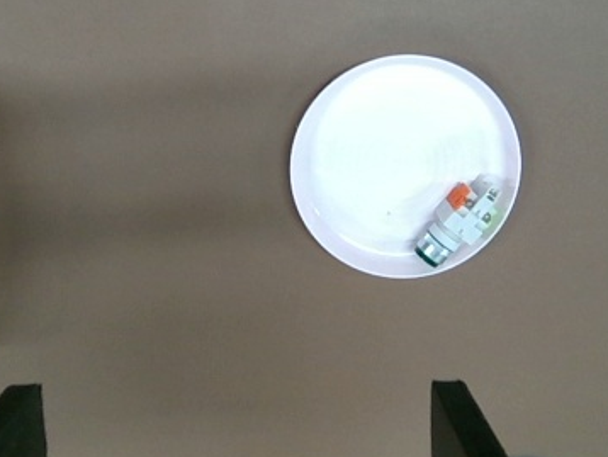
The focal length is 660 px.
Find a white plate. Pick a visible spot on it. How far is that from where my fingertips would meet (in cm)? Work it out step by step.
Where the fingertips would meet: at (237, 394), depth ~ 16.4 cm
White plate: at (403, 128), depth ~ 53.6 cm
Ahead = object depth - fingertip depth = 53.6 - 16.4 = 37.2 cm
Right of the fingertips ~ 11.1 cm
Down from the fingertips ~ -8.2 cm
Total distance = sqrt(ahead**2 + right**2 + down**2) = sqrt(37.2**2 + 11.1**2 + (-8.2)**2) = 39.7 cm
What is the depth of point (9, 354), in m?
0.60
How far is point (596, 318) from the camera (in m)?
0.56
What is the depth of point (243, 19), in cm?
52.9
